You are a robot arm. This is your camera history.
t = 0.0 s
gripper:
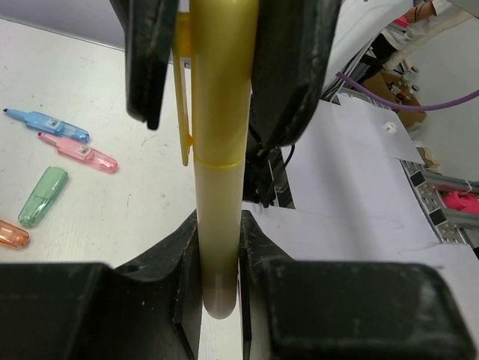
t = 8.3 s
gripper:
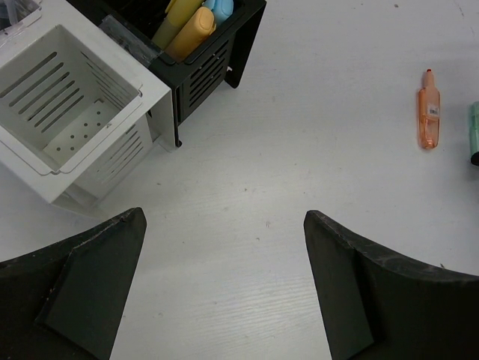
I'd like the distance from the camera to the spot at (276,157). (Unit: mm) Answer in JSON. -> {"result_mm": 345}
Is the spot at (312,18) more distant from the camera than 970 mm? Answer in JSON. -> {"result": false}
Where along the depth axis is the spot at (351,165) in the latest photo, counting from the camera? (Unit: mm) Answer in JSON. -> {"result_mm": 359}
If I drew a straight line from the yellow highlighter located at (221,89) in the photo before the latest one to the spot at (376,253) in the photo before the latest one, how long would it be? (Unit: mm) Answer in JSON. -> {"result_mm": 583}
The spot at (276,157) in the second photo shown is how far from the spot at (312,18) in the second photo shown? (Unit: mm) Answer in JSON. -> {"result_mm": 208}
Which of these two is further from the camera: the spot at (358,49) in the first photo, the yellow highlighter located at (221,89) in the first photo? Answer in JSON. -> {"result": "spot at (358,49) in the first photo"}
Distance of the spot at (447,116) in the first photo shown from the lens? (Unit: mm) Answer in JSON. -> {"result_mm": 2199}
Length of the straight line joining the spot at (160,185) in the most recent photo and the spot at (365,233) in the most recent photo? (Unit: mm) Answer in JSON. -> {"result_mm": 241}
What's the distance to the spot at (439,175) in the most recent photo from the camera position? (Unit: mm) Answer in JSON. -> {"result_mm": 376}
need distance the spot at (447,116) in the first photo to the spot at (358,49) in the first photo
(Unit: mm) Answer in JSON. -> {"result_mm": 2342}
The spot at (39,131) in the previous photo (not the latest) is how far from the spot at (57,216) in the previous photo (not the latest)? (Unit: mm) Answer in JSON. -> {"result_mm": 142}
